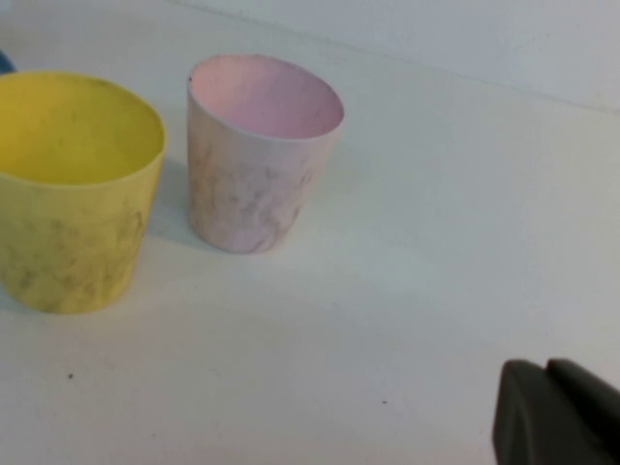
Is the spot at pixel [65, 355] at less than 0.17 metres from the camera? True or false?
false
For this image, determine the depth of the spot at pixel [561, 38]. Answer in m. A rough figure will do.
0.59 metres
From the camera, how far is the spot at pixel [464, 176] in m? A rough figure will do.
0.46 metres
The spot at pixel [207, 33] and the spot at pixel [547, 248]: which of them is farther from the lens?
the spot at pixel [207, 33]
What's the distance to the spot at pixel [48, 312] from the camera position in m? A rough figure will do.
0.27 metres
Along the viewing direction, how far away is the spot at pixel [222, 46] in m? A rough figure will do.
0.51 metres
